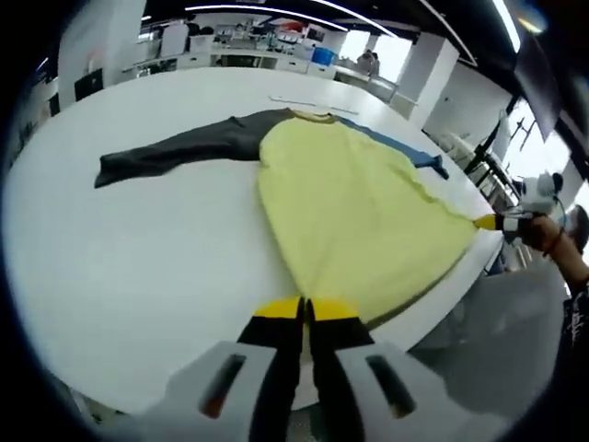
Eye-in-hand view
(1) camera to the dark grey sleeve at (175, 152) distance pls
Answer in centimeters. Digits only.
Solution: 22.0
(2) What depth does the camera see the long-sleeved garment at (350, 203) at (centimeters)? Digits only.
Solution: 23.5
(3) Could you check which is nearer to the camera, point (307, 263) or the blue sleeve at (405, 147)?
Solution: point (307, 263)
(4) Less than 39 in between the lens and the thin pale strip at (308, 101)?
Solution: Yes.
